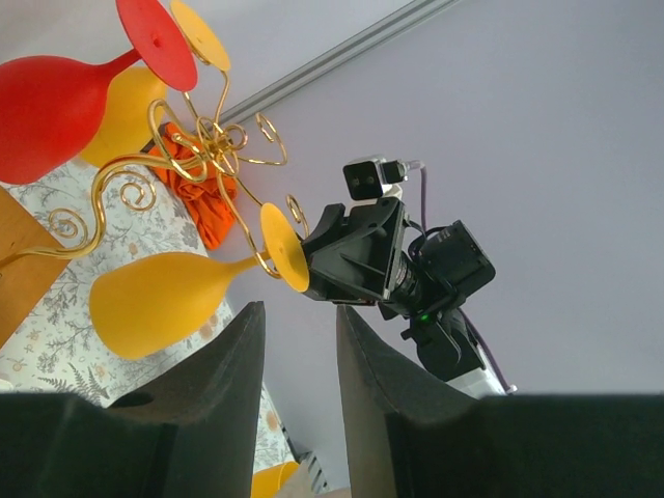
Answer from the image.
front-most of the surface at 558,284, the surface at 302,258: the surface at 302,258
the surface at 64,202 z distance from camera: 61.2 cm
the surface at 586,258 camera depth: 81.6 cm
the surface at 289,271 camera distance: 33.9 cm
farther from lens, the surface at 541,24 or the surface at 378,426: the surface at 541,24
